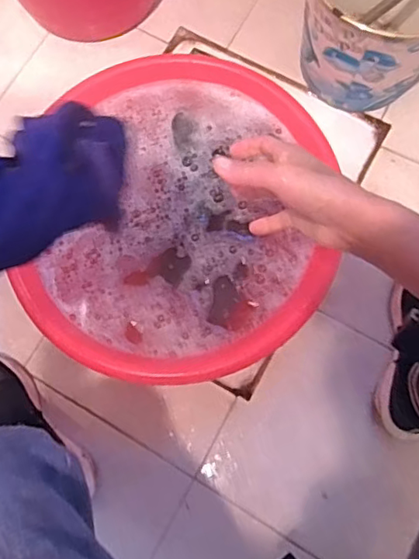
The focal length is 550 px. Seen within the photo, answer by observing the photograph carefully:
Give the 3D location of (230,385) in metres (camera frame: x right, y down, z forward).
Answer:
(0.031, 0.159, 0.879)

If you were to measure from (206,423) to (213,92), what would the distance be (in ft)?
1.67

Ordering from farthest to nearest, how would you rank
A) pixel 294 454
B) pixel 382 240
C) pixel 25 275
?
pixel 294 454, pixel 25 275, pixel 382 240

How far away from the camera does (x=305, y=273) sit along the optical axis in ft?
2.62

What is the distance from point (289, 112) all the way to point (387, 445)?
1.643ft

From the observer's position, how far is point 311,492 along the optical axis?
2.755ft

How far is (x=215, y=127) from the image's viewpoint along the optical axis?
83.4 cm

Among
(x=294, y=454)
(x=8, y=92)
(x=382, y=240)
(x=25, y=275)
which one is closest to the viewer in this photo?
(x=382, y=240)

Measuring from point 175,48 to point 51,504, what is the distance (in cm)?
83.6

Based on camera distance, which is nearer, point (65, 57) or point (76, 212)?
point (76, 212)

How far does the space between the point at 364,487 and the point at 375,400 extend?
0.12 metres

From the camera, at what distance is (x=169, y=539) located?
83.3 cm

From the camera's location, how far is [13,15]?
0.99m

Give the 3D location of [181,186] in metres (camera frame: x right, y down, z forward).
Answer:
(-0.043, -0.141, 0.822)

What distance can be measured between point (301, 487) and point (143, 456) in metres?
0.23

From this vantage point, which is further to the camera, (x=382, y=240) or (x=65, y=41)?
(x=65, y=41)

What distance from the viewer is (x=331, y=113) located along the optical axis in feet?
3.10

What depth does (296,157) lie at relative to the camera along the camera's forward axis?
1.401 feet

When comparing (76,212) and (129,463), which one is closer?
(76,212)

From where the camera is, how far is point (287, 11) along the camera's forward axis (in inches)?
38.99

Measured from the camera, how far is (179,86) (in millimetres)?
848

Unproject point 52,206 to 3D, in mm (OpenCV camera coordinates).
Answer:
(-114, -54, 398)

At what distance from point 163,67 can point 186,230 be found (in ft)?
0.87
